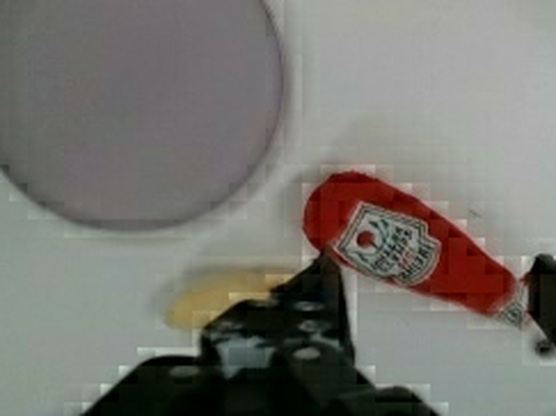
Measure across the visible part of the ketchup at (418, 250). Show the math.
True size ≈ 6.2 cm
Edge pixels: (401, 286), (438, 212)
Size in pixels = √((438 - 401)² + (286 - 212)²) = 83 px
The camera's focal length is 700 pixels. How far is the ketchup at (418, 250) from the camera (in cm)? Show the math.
Depth = focal length · true size / size in pixels = 700 · 6.2 / 83 = 52.3 cm
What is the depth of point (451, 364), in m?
0.564
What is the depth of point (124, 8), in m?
0.485
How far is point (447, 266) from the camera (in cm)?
53.2
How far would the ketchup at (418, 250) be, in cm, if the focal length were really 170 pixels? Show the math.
Depth = focal length · true size / size in pixels = 170 · 6.2 / 83 = 12.7 cm
